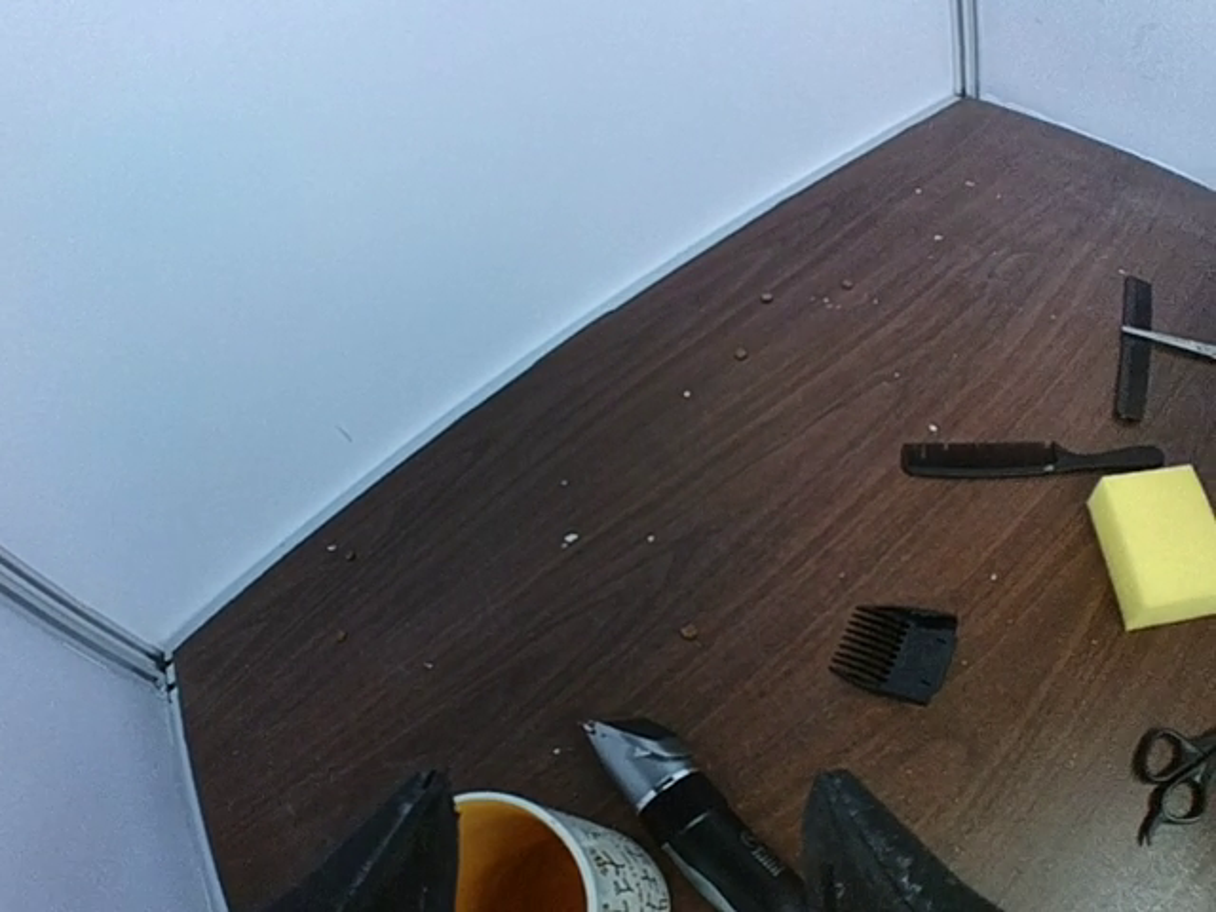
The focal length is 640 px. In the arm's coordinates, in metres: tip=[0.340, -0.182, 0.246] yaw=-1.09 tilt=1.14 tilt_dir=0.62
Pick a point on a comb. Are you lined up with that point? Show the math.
Comb: at (897, 650)
Where the gripper would land if lowered straight down: (762, 875)
Error right in the image ≈ 0.079 m
Error up in the image ≈ 0.109 m
Image right, in the arm's axes = (cos(yaw), sin(yaw)) = (cos(-1.09), sin(-1.09)) = (0.462, -0.887)
Image up, in the arm's axes = (-sin(yaw), cos(yaw)) = (0.887, 0.462)
Move = error right × image right + error up × image up = 0.079 × (0.462, -0.887) + 0.109 × (0.887, 0.462) = (0.133, -0.020) m
New position = tip + move = (0.340, -0.182) + (0.133, -0.020) = (0.473, -0.202) m
Distance to move = √(0.133² + (-0.020)²) = 0.134 m
Lined up (within 0.02 m)? 0.134 ≥ 0.02, so no
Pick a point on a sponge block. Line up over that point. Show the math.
Sponge block: at (1154, 521)
Where the gripper would land if lowered straight down: (762, 875)
Error right in the image ≈ 0.244 m
Error up in the image ≈ 0.137 m
Image right, in the arm's axes = (cos(yaw), sin(yaw)) = (cos(-1.09), sin(-1.09)) = (0.462, -0.887)
Image up, in the arm's axes = (-sin(yaw), cos(yaw)) = (0.887, 0.462)
Move = error right × image right + error up × image up = 0.244 × (0.462, -0.887) + 0.137 × (0.887, 0.462) = (0.234, -0.153) m
New position = tip + move = (0.340, -0.182) + (0.234, -0.153) = (0.574, -0.335) m
Distance to move = √(0.234² + (-0.153)²) = 0.280 m
Lined up before moving (within 0.02 m)? 0.280 ≥ 0.02, so no
